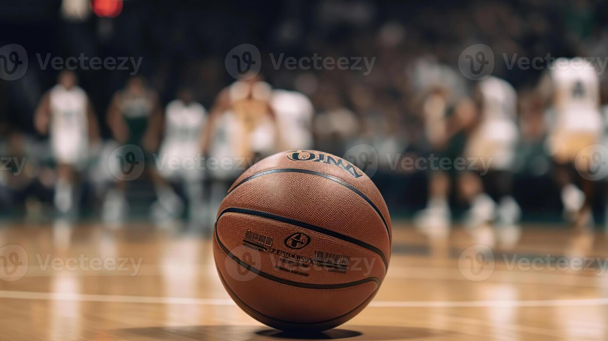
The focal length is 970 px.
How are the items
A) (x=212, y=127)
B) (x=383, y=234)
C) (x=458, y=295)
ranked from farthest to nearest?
(x=212, y=127)
(x=458, y=295)
(x=383, y=234)

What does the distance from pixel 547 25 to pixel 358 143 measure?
14.6ft

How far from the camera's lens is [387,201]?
1827cm

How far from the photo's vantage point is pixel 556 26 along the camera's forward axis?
1786 centimetres

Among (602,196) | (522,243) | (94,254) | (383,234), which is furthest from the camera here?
(602,196)

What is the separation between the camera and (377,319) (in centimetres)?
479

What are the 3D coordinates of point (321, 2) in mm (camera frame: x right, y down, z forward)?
(404, -3899, 22679)

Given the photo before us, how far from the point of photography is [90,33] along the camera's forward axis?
2158 cm

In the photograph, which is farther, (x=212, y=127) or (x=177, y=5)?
(x=177, y=5)

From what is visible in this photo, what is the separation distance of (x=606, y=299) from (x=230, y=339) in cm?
267

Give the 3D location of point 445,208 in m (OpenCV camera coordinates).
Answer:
(2.12, 0.57, 14.57)

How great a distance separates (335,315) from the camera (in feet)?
13.4

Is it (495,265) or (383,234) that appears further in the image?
(495,265)

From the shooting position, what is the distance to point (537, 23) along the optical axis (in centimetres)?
1829

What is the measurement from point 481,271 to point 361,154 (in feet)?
38.9

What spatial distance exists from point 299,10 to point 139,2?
369 cm

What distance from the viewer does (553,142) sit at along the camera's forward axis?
13.4 m

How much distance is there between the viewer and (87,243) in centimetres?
964

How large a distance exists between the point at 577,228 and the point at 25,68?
498 inches

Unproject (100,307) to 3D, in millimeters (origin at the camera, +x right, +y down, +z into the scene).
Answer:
(-1048, 708, 5051)

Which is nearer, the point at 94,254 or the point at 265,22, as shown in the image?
the point at 94,254

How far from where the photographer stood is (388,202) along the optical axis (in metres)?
18.3

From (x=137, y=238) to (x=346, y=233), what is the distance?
7.06 m
